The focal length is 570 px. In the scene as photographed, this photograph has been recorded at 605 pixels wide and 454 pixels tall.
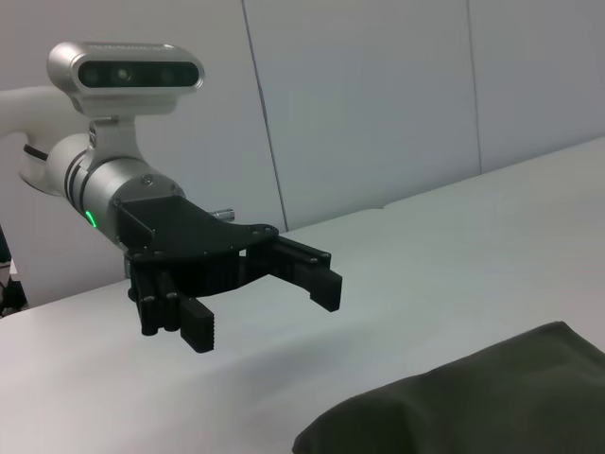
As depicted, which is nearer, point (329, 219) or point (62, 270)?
point (62, 270)

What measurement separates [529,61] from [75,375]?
896 millimetres

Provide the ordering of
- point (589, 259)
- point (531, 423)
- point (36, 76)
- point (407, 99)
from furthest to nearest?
point (407, 99) > point (36, 76) > point (589, 259) > point (531, 423)

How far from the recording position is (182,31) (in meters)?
0.828

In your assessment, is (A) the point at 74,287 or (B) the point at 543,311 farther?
(A) the point at 74,287

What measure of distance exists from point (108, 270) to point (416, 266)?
0.469 meters

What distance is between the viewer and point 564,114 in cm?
109.1

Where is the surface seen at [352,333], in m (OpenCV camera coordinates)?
(0.042, 0.098, 0.542)

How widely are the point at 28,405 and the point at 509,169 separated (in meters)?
0.838

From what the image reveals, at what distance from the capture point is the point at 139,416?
485 mm

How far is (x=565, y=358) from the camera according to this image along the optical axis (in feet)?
1.429

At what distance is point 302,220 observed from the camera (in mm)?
963

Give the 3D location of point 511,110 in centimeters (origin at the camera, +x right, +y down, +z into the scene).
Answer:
(37.1, -21.7, 104.9)

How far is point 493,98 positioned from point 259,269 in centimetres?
78.1

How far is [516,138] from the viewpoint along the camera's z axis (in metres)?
1.069

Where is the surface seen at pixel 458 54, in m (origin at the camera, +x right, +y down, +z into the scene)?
(0.256, -0.299, 0.985)

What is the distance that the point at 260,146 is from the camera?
2.989 feet

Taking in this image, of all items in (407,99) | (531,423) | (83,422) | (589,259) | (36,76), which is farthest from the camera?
(407,99)

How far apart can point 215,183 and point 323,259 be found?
0.552m

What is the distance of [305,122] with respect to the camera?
3.041 feet

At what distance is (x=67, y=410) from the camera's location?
1.694 feet

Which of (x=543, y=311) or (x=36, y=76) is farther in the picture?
(x=36, y=76)

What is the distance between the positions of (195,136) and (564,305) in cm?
57.5
